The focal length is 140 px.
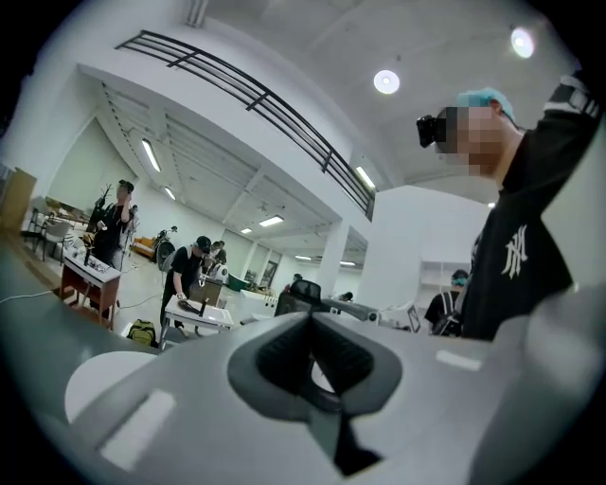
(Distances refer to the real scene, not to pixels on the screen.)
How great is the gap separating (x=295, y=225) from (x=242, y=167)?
221.2 centimetres

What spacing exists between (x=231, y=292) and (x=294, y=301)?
470.5 cm

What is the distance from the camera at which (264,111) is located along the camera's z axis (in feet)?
5.398

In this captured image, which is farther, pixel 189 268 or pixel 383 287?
pixel 383 287

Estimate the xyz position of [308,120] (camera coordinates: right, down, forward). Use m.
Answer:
(0.068, -2.266, 2.241)

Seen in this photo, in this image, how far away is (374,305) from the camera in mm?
2217

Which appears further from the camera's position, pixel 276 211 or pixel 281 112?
pixel 276 211

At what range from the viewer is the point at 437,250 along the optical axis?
176.2 cm

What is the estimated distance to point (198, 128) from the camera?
1446 mm

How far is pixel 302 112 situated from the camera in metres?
2.157

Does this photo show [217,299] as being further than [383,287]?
Yes

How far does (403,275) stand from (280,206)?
9.222 feet

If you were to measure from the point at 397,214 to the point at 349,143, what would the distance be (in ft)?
6.786

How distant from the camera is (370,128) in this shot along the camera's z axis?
320.4 cm

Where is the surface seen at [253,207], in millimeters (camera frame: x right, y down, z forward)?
(-1371, -874, 3655)

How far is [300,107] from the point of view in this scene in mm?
2133

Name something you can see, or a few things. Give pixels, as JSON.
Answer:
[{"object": "table", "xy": [43, 332]}]

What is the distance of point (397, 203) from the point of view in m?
2.605
